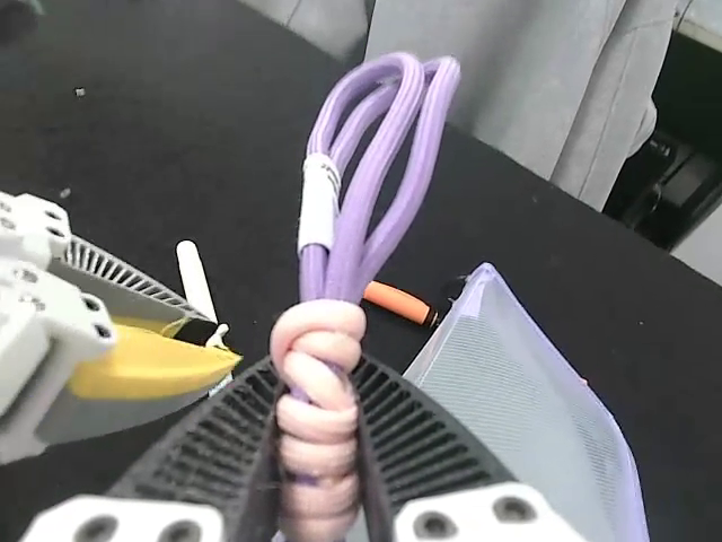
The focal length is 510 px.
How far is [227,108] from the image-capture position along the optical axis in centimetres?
40.0

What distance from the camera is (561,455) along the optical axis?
263 millimetres

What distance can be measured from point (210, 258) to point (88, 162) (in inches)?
4.25

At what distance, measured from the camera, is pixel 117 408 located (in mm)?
127

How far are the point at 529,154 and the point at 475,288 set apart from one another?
1.118 feet

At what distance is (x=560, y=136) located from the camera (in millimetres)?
580

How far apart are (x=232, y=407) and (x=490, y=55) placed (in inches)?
23.24

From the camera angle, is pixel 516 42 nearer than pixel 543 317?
No

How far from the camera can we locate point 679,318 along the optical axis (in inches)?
14.01

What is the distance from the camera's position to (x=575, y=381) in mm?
297

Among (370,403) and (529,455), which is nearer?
(370,403)

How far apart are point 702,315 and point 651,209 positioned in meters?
1.377

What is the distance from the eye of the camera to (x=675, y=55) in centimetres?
131.4

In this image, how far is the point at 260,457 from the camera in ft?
0.296

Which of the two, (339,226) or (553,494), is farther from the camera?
(553,494)

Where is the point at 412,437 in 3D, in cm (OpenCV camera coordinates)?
(1.1, 3.2, 9.5)

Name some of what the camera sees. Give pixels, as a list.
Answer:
- purple looped cord (373, 147)

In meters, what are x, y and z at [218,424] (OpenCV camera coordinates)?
(-0.026, 0.030, 0.097)
